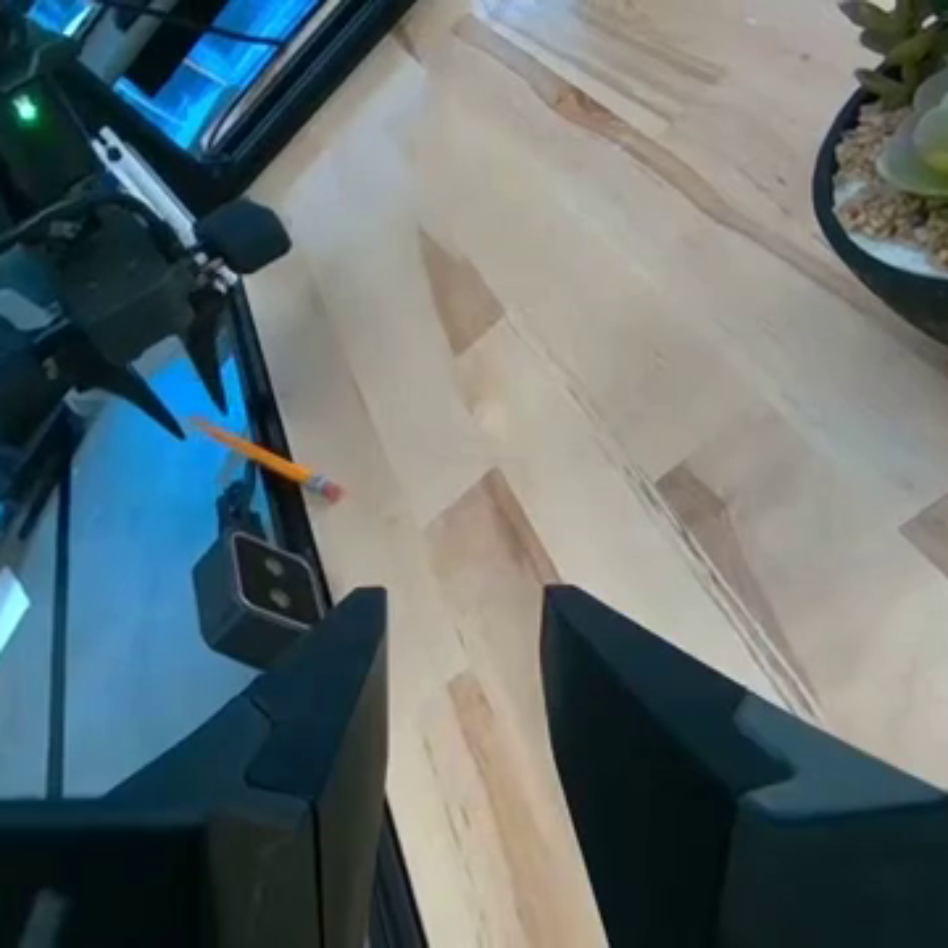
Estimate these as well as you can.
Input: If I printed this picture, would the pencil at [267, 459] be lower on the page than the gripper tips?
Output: no
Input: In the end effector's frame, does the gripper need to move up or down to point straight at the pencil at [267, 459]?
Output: down
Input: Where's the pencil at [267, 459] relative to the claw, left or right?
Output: left
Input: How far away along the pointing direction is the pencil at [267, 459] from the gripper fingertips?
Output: ~322mm
